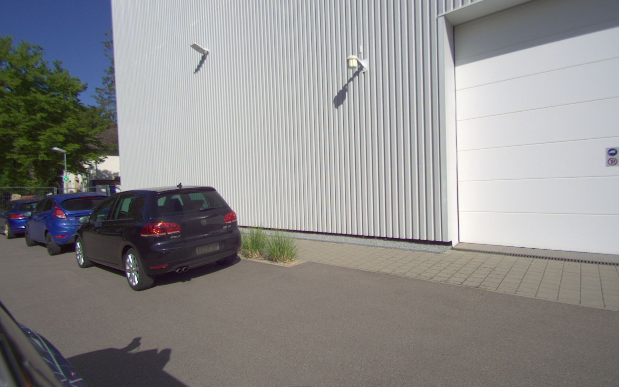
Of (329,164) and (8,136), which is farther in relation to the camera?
(8,136)

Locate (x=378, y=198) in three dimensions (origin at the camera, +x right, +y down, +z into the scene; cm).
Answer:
(164, 13, 711)

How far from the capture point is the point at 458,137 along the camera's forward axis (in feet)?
21.5

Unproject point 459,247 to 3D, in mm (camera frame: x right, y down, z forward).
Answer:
(3027, 1057, 6300)

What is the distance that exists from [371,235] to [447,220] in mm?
1688

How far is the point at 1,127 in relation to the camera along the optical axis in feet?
96.0

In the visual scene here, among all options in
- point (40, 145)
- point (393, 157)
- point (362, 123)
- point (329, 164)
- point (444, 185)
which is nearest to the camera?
point (444, 185)

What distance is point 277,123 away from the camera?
911 centimetres

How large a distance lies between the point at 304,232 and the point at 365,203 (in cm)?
218

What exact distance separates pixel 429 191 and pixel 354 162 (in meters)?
1.84

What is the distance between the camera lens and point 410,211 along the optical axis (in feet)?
21.8

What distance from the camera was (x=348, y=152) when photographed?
7578 mm

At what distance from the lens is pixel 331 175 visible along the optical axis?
794 cm

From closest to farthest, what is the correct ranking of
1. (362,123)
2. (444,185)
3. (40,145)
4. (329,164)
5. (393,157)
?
(444,185) < (393,157) < (362,123) < (329,164) < (40,145)

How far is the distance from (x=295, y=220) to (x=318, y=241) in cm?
137

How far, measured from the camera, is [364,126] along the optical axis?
727 cm

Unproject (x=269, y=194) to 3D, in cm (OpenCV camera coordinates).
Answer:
(-102, 5, 939)

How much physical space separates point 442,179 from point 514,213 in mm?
1421

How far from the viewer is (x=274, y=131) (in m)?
9.21

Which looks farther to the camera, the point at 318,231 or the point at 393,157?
the point at 318,231

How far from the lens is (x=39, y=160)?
1211 inches

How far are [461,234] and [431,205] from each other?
3.15 ft
